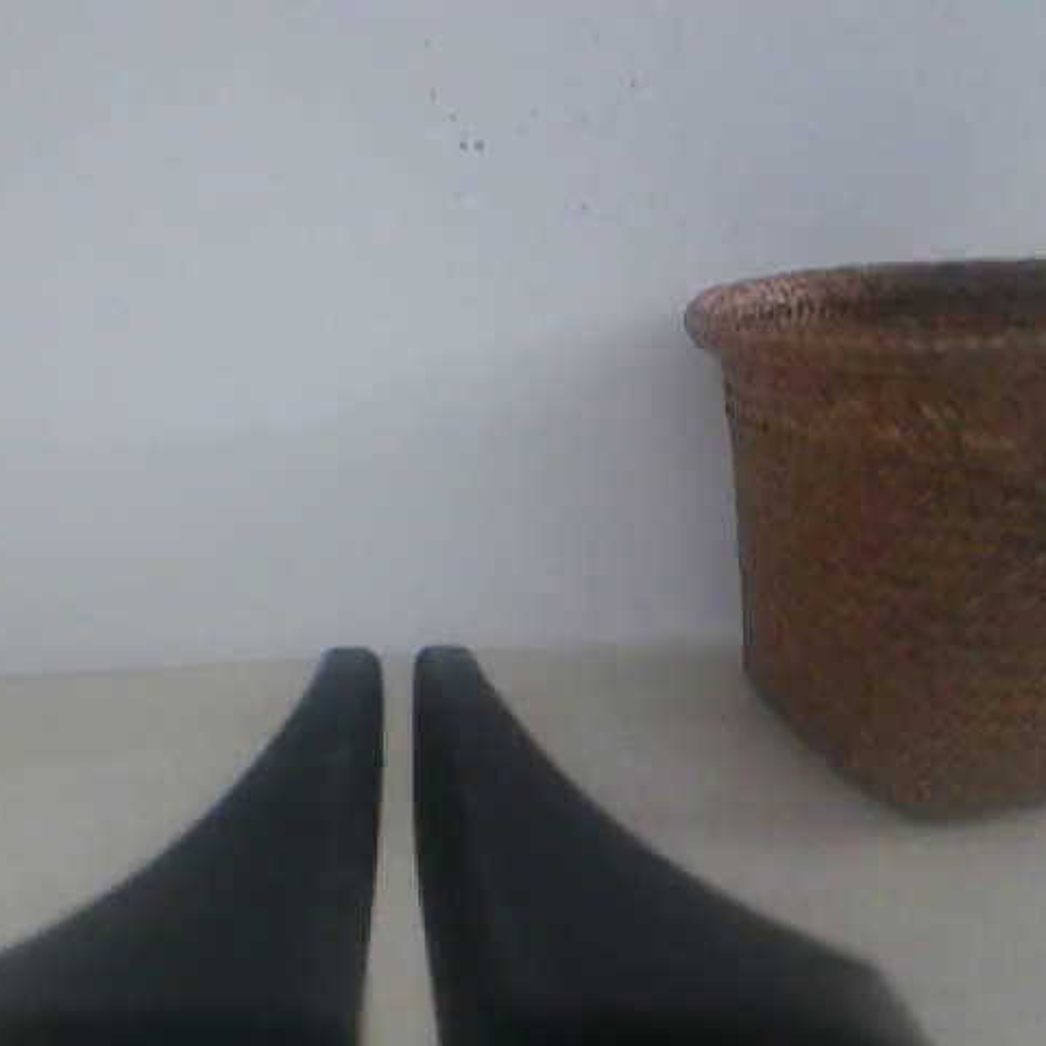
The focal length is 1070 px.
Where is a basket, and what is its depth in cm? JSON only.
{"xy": [920, 524], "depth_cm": 46.1}
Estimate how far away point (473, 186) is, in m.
0.61
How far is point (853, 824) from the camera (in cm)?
50.5
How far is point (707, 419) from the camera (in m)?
0.65
